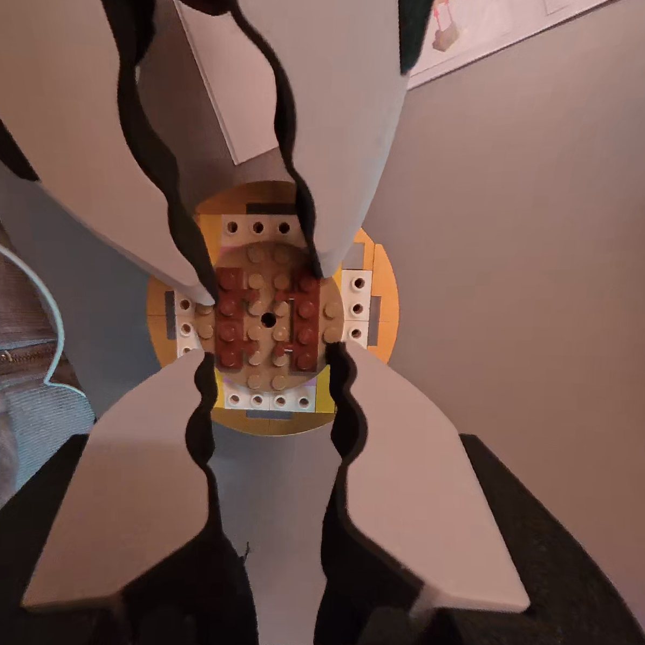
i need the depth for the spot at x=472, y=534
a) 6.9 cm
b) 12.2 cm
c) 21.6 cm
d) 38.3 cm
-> a
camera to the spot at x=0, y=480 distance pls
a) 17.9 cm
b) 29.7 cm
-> a
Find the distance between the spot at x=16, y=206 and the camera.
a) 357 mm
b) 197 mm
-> b
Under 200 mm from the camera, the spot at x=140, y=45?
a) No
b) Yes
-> b
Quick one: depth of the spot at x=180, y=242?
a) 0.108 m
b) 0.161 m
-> a
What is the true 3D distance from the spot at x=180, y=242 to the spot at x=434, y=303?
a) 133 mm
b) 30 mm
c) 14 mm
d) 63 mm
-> a
